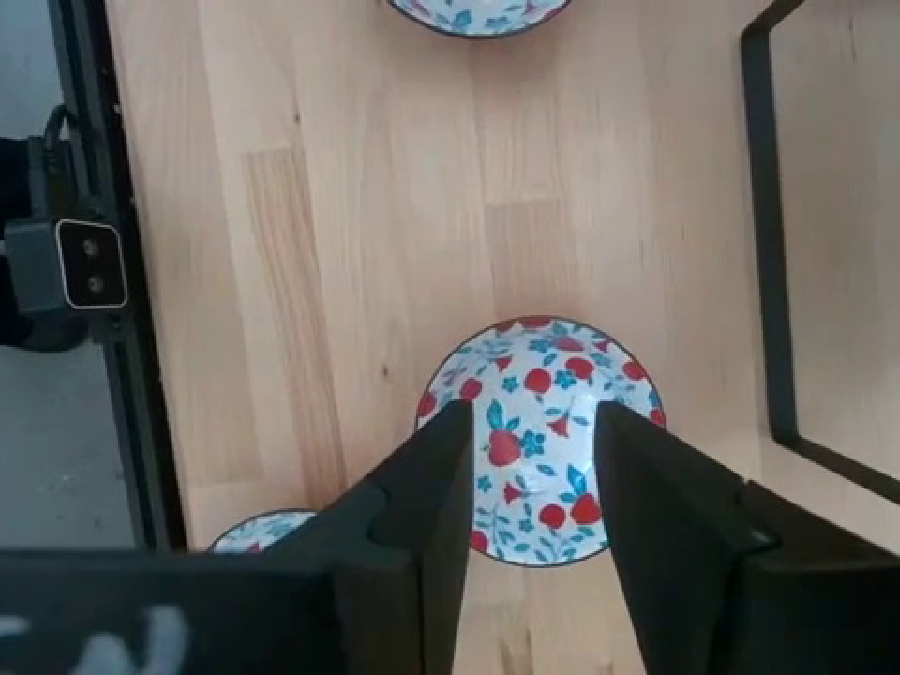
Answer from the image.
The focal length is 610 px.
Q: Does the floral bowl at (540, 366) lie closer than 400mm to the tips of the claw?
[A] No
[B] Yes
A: [B]
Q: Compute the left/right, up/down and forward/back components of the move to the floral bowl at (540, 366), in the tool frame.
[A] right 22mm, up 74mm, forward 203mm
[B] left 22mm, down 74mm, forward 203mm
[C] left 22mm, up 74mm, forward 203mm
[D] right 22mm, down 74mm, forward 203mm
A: [D]
